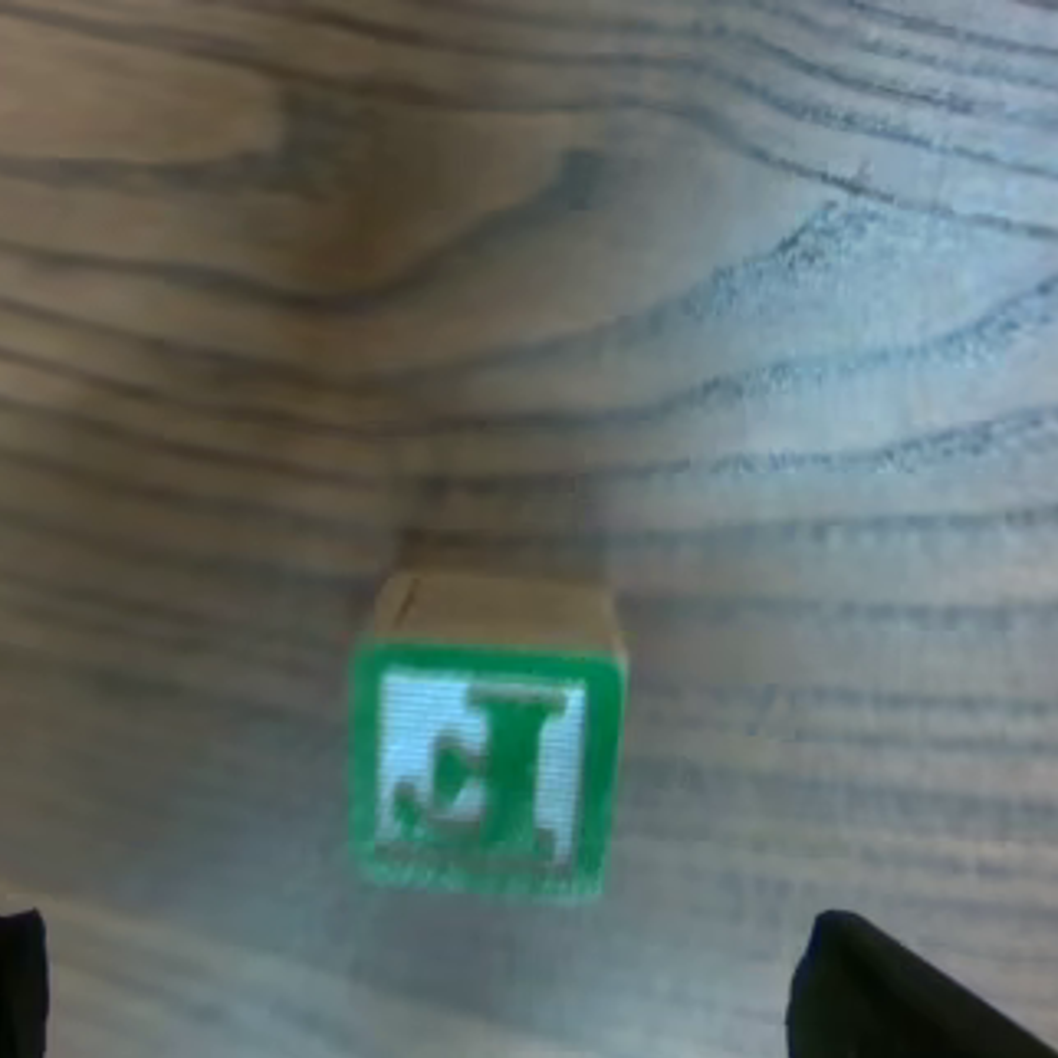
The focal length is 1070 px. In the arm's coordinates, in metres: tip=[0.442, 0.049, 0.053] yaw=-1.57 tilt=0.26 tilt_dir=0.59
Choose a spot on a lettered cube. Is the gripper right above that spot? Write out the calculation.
Lettered cube: at (487, 662)
Going straight down, the gripper lands at: (416, 793)
Gap right in the image ≈ 0.008 m
Gap up in the image ≈ 0.018 m
Image right, in the arm's axes = (cos(yaw), sin(yaw)) = (cos(-1.57), sin(-1.57)) = (0.001, -1.000)
Image up, in the arm's axes = (-sin(yaw), cos(yaw)) = (1.000, 0.001)
Move = gap right × image right + gap up × image up = 0.008 × (0.001, -1.000) + 0.018 × (1.000, 0.001) = (0.018, -0.008) m
Target = tip + move = (0.442, 0.049) + (0.018, -0.008) = (0.460, 0.041) m
Length of the move = √(0.018² + (-0.008)²) = 0.01970 m
Lined up (within 0.02 m)? 0.01970 < 0.02, so yes
